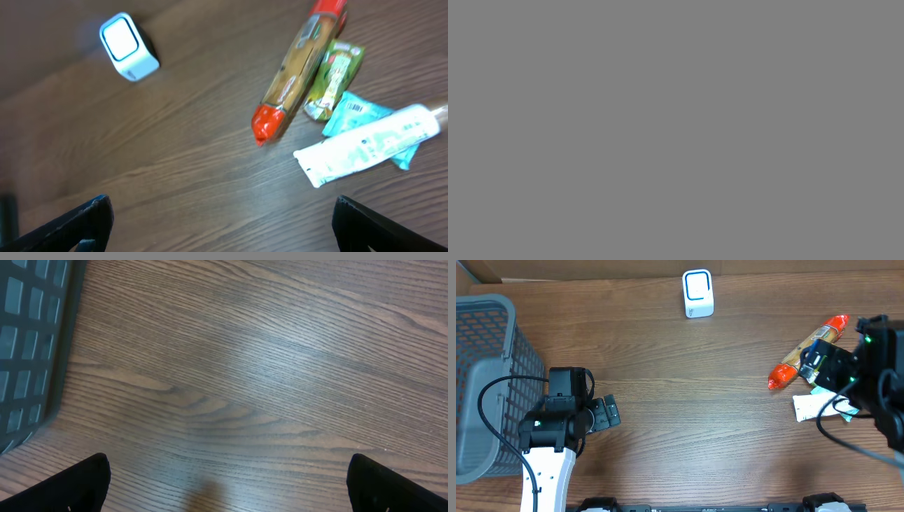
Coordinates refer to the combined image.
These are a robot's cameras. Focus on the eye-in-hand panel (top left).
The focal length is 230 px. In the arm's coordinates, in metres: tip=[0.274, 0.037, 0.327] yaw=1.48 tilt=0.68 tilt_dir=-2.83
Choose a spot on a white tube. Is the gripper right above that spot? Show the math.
White tube: pixel (370, 143)
Going straight down, the gripper lands at: (279, 178)
Error right in the image ≈ 0.139 m
Error up in the image ≈ 0.056 m
Image right, in the arm's axes = (cos(yaw), sin(yaw)) = (cos(1.48), sin(1.48)) = (0.091, 0.996)
Image up, in the arm's axes = (-sin(yaw), cos(yaw)) = (-0.996, 0.091)
Move = error right × image right + error up × image up = 0.139 × (0.091, 0.996) + 0.056 × (-0.996, 0.091) = (-0.043, 0.144) m
Target = tip + move = (0.274, 0.037) + (-0.043, 0.144) = (0.231, 0.181) m
Distance to move = √((-0.043)² + 0.144²) = 0.150 m
Lined up (within 0.02 m)? 0.150 ≥ 0.02, so no
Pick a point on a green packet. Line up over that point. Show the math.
Green packet: pixel (338, 75)
Going straight down, the gripper lands at: (279, 178)
Error right in the image ≈ 0.103 m
Error up in the image ≈ 0.163 m
Image right, in the arm's axes = (cos(yaw), sin(yaw)) = (cos(1.48), sin(1.48)) = (0.091, 0.996)
Image up, in the arm's axes = (-sin(yaw), cos(yaw)) = (-0.996, 0.091)
Move = error right × image right + error up × image up = 0.103 × (0.091, 0.996) + 0.163 × (-0.996, 0.091) = (-0.153, 0.117) m
Target = tip + move = (0.274, 0.037) + (-0.153, 0.117) = (0.121, 0.154) m
Distance to move = √((-0.153)² + 0.117²) = 0.193 m
Lined up before moving (within 0.02 m)? 0.193 ≥ 0.02, so no
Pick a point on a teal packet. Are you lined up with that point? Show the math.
Teal packet: pixel (350, 117)
Going straight down, the gripper lands at: (279, 178)
Error right in the image ≈ 0.119 m
Error up in the image ≈ 0.101 m
Image right, in the arm's axes = (cos(yaw), sin(yaw)) = (cos(1.48), sin(1.48)) = (0.091, 0.996)
Image up, in the arm's axes = (-sin(yaw), cos(yaw)) = (-0.996, 0.091)
Move = error right × image right + error up × image up = 0.119 × (0.091, 0.996) + 0.101 × (-0.996, 0.091) = (-0.090, 0.128) m
Target = tip + move = (0.274, 0.037) + (-0.090, 0.128) = (0.184, 0.165) m
Distance to move = √((-0.090)² + 0.128²) = 0.156 m
Lined up (within 0.02 m)? 0.156 ≥ 0.02, so no
